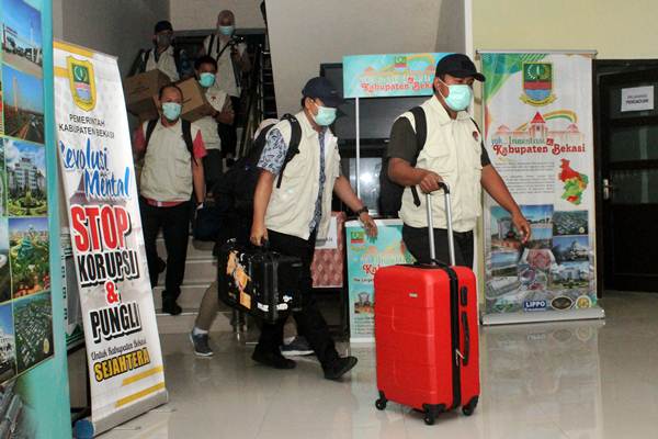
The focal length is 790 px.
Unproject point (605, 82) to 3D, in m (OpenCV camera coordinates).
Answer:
(2.58, -1.27, 7.31)

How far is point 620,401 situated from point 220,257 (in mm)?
2084

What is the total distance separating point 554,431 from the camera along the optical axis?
123 inches

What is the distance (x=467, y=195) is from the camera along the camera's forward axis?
3582mm

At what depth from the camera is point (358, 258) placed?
16.9ft

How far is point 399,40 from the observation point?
7.03 metres

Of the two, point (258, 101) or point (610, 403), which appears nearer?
point (610, 403)

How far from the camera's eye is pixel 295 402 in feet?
12.4

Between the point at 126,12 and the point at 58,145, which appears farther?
the point at 126,12

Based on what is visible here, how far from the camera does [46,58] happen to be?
2.60m

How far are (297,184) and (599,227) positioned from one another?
357 cm

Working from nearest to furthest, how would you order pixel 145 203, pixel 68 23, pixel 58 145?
pixel 58 145, pixel 145 203, pixel 68 23

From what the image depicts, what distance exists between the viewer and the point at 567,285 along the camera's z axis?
595cm

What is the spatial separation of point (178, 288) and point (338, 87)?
240cm

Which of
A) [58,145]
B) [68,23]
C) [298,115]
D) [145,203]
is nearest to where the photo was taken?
[58,145]

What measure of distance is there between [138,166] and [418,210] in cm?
351

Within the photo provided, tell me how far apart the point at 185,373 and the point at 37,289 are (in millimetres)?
2191

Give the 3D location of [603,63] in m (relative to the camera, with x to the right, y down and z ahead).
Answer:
(2.24, -1.28, 6.42)

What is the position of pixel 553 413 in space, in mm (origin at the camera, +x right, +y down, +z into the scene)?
(970, 837, 3396)

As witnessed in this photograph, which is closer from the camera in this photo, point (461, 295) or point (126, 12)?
point (461, 295)

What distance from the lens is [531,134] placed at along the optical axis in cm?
586

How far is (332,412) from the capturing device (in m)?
3.57

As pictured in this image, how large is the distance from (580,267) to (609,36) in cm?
192
